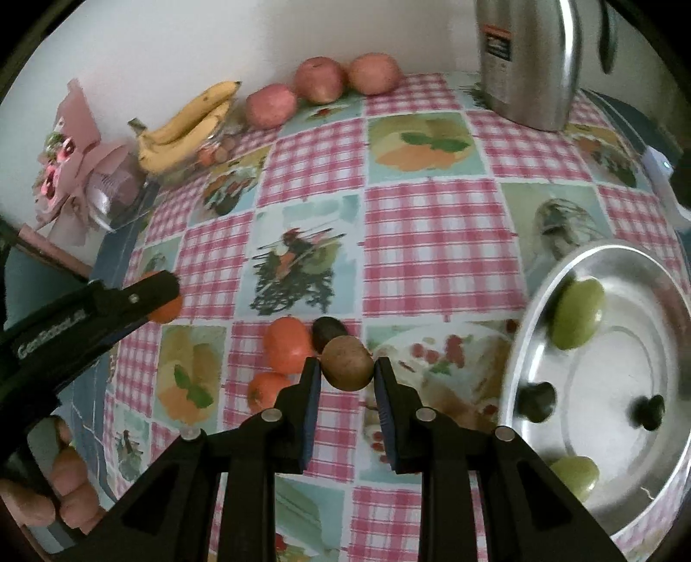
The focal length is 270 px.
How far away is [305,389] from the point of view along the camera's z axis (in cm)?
9.6

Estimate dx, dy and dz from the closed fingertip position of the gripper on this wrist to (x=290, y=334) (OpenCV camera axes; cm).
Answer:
(-3.7, -1.1, 4.5)

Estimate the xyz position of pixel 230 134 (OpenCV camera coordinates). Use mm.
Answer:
(-171, -245, 318)

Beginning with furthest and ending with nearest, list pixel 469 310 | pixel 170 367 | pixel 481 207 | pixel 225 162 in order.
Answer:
pixel 225 162
pixel 170 367
pixel 481 207
pixel 469 310

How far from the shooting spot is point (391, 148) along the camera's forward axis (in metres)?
0.24

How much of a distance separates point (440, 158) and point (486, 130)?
0.08 metres

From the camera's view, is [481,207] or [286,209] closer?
[481,207]

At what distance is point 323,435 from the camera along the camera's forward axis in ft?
0.57

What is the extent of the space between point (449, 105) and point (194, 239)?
0.36 m

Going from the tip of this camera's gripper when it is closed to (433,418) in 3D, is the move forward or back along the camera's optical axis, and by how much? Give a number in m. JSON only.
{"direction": "back", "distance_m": 0.052}

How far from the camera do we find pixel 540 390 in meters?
0.13

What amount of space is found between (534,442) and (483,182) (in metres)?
0.21

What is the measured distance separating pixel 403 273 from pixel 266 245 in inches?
5.37

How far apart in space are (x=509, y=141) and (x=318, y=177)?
0.21m

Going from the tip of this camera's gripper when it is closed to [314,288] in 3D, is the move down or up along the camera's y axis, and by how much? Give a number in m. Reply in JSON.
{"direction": "up", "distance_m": 0.044}

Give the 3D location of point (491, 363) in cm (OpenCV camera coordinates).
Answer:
(10.0, 4.5, 15.6)

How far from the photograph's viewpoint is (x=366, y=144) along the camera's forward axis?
253mm

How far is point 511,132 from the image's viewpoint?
207 millimetres

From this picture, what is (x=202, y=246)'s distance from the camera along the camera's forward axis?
0.936 feet

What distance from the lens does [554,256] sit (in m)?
0.16

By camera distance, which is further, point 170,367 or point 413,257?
point 170,367

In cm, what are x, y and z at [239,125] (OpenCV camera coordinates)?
(-16.6, -27.4, 33.3)

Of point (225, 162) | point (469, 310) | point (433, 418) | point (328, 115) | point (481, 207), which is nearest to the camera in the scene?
point (433, 418)

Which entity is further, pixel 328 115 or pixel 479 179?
pixel 328 115

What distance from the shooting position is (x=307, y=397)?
9.2 cm

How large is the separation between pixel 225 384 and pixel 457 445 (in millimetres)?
209

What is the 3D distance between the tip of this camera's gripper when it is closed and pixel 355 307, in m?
0.08
